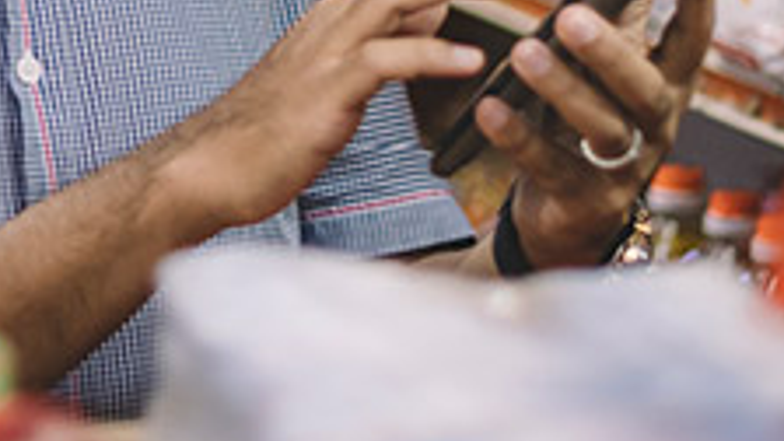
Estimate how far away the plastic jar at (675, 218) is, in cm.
253.1
